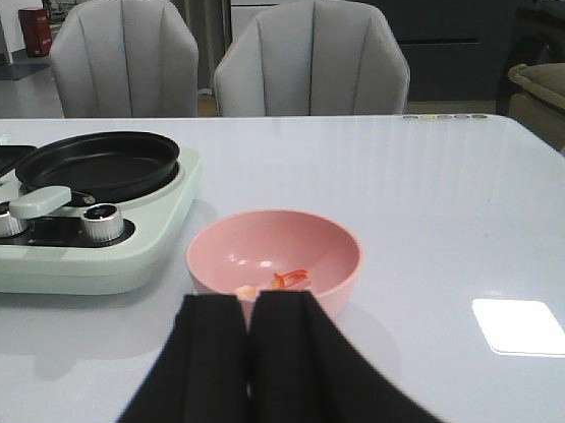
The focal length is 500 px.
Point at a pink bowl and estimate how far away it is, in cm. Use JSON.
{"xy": [272, 255], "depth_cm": 43.2}
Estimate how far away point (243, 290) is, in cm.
39.8
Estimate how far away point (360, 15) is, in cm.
125.1
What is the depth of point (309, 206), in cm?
57.3
